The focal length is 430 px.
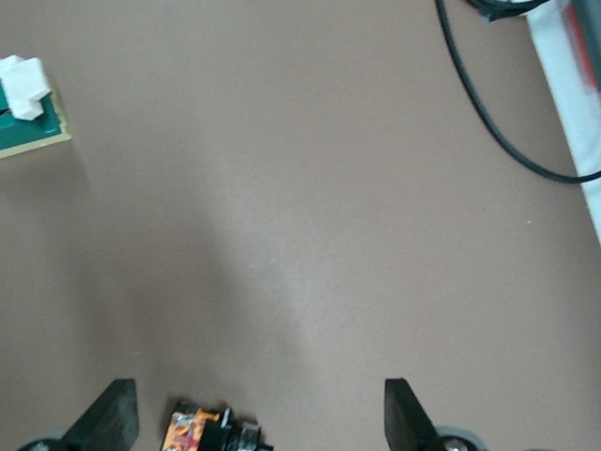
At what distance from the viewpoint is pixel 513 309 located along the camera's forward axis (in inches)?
14.37

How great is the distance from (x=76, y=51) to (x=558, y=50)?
413mm

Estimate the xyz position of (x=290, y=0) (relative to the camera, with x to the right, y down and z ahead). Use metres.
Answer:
(-0.008, -0.185, 0.356)

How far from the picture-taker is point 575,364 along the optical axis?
0.37m

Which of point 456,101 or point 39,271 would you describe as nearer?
point 39,271

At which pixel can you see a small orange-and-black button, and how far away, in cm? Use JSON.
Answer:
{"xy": [211, 442], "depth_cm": 28.6}

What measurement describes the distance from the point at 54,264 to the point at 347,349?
0.23 metres

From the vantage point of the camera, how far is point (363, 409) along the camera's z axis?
0.34 meters

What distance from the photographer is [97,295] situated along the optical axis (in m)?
0.31

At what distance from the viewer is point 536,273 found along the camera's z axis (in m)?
0.37

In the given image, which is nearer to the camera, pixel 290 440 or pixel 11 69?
pixel 11 69

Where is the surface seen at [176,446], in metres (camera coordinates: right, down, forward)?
(-0.086, 0.153, 0.285)

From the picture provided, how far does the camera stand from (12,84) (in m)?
0.26

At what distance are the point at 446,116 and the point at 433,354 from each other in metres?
0.20

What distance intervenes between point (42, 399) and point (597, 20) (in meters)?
0.55

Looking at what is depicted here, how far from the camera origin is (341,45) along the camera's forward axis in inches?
14.16

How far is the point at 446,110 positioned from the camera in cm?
37.1
